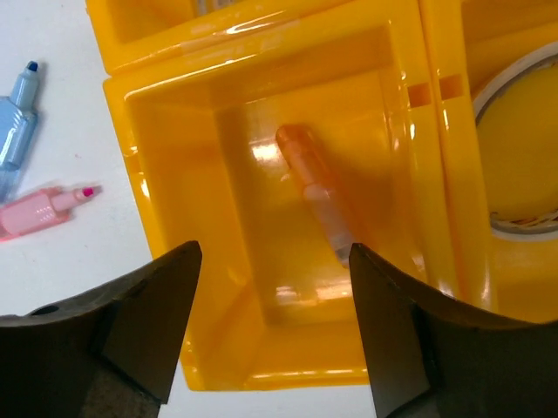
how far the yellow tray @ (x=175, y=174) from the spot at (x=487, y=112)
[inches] 6.3
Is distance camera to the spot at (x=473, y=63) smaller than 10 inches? yes
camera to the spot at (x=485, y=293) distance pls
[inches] 4.7
